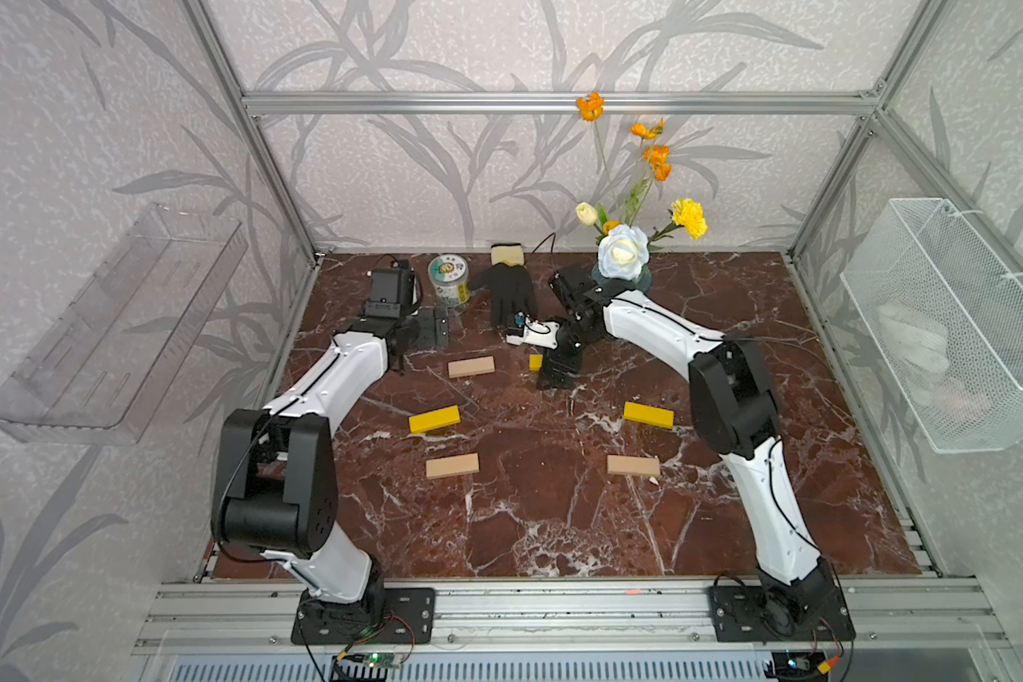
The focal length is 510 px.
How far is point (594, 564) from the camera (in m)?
0.801
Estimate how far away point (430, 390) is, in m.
0.999
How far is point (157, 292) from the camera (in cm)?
78.6
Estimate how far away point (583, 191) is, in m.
1.150
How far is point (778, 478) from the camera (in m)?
0.625
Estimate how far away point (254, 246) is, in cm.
105.8
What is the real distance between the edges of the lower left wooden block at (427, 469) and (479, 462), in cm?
9.2
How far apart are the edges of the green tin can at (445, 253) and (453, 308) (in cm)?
12.1
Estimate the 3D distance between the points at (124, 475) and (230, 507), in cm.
40.2
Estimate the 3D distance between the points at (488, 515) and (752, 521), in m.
0.410
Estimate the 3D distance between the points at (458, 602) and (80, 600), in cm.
48.4
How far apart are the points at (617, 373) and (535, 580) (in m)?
0.401
